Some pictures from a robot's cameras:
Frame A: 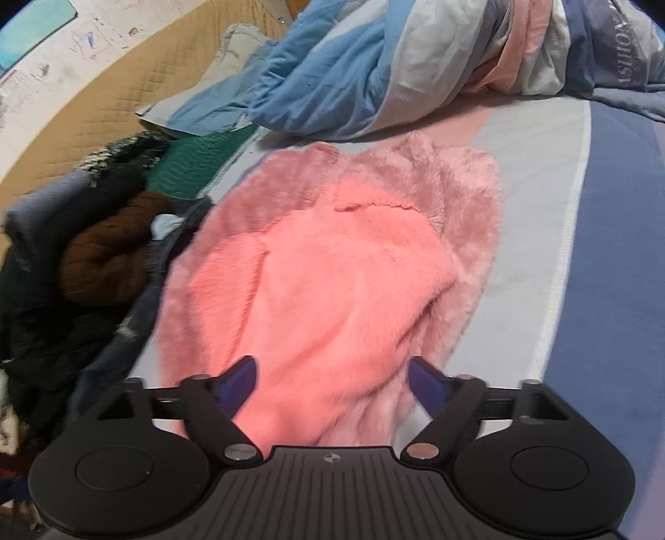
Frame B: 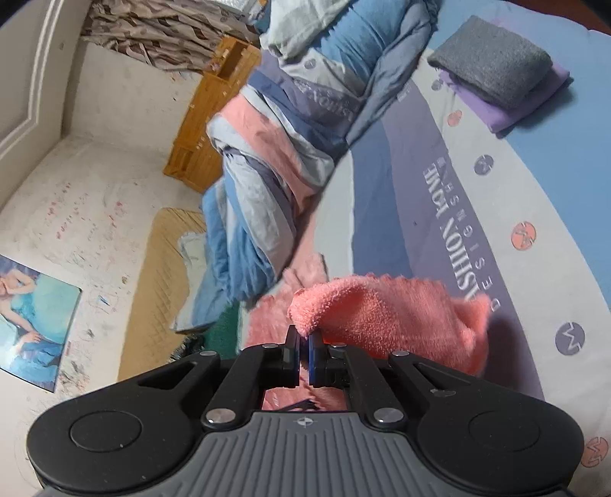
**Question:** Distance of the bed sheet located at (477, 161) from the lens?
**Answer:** Around 0.386 m.

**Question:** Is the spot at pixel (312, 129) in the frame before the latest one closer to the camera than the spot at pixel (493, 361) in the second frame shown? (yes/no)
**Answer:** No.

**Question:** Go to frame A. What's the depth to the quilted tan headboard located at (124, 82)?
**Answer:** Around 0.808 m.

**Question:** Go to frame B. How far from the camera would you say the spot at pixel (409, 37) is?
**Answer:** Around 0.563 m.

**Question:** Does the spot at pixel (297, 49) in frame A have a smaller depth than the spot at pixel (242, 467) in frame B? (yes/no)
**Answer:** No.

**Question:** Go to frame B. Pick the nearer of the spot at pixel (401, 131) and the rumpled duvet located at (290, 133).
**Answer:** The spot at pixel (401, 131).

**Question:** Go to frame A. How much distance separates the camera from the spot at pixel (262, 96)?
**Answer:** Around 0.559 m.

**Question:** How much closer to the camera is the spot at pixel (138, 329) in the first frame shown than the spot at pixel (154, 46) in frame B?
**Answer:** 1.198 m.

